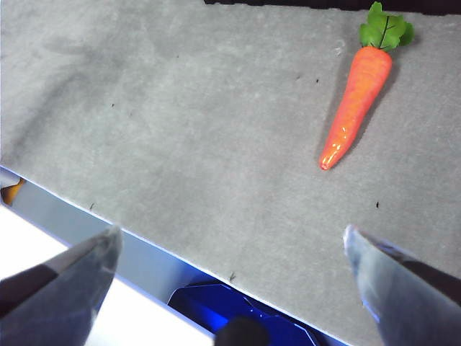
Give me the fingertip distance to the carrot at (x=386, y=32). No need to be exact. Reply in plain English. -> 309 mm, roughly.
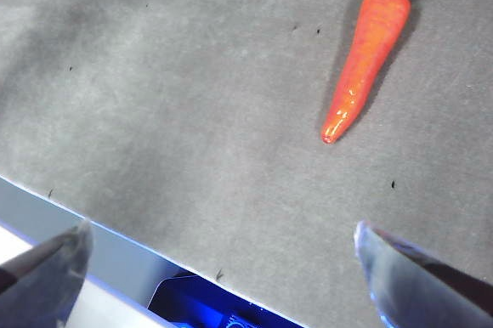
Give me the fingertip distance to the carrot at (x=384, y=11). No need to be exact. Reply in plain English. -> 269 mm, roughly.
